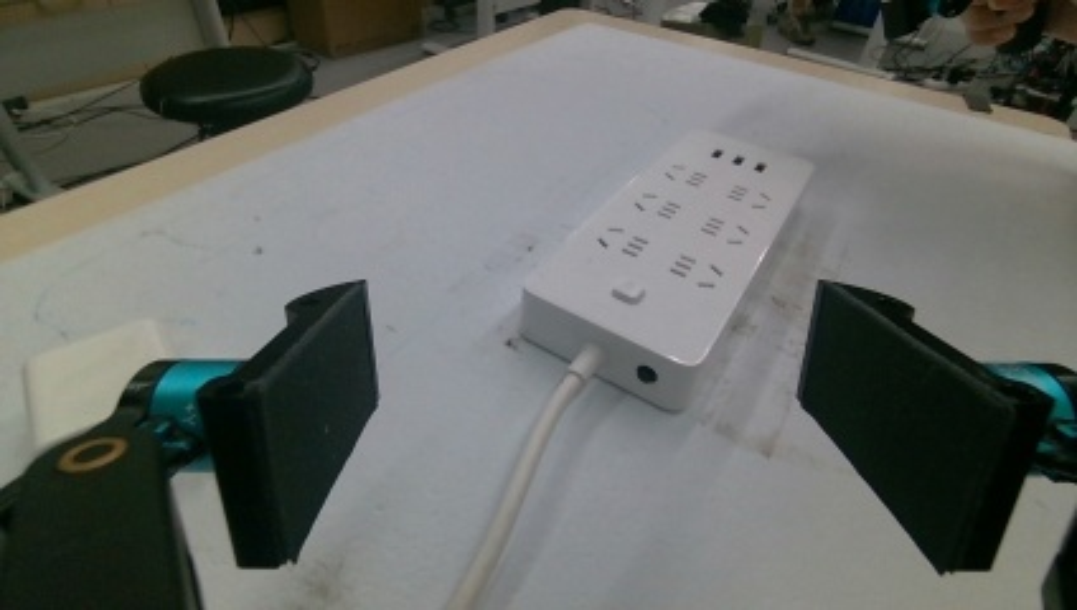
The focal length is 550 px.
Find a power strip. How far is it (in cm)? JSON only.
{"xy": [638, 291], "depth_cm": 24.4}
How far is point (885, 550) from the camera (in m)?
0.194
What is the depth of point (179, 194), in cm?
34.1
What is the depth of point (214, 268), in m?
0.291
